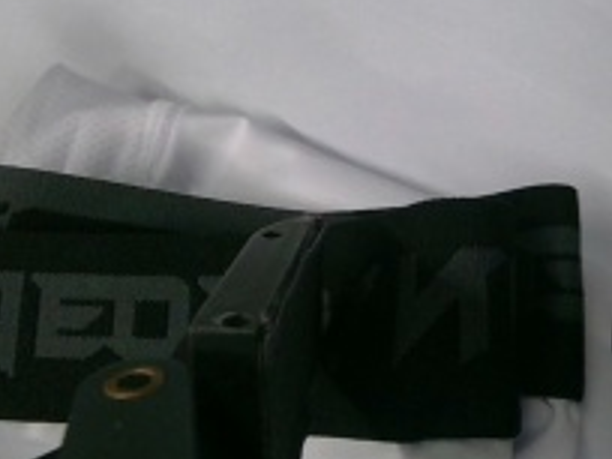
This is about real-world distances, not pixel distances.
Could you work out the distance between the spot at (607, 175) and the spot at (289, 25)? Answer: 106 mm
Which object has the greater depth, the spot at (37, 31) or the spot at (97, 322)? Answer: the spot at (37, 31)
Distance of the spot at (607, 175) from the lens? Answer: 117 mm
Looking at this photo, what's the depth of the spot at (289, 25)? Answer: 188 mm
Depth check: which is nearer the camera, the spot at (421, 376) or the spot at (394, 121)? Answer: the spot at (421, 376)
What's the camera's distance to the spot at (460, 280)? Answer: 101 mm
